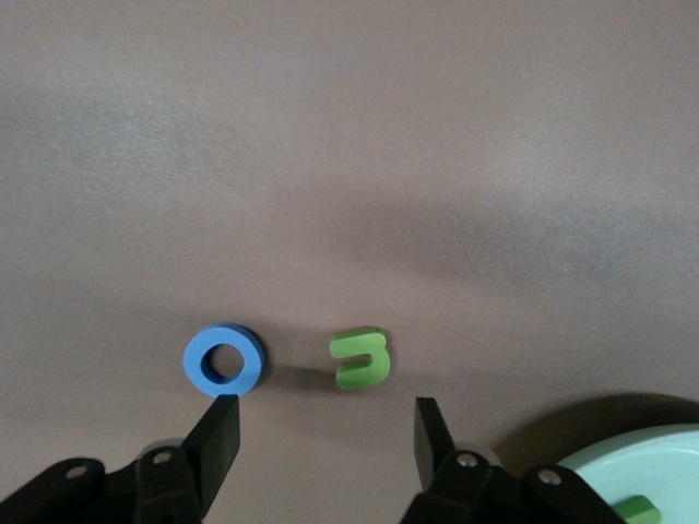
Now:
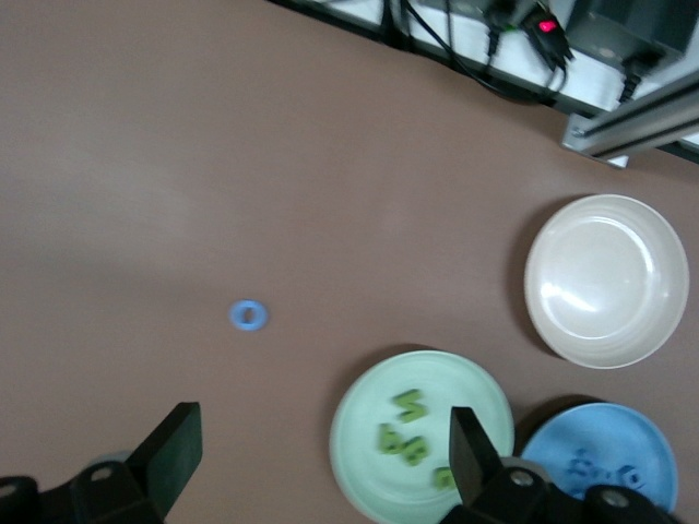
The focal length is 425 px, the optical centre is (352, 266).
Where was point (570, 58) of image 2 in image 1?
out of view
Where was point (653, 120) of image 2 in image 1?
out of view
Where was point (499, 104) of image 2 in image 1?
out of view
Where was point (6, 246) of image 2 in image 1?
out of view
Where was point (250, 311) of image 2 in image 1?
[234, 351]
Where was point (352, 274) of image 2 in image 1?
[483, 238]
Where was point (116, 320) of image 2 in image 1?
out of view
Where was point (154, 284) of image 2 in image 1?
out of view
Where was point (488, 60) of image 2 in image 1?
out of view
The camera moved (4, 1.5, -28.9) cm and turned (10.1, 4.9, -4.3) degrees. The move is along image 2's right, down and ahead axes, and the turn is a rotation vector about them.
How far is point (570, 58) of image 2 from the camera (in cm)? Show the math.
Match in image 1: out of view, so can't triangulate
Estimated depth ≈ 48.6 cm
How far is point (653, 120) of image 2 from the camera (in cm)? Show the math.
Match in image 1: out of view, so can't triangulate
Estimated depth ≈ 37.5 cm
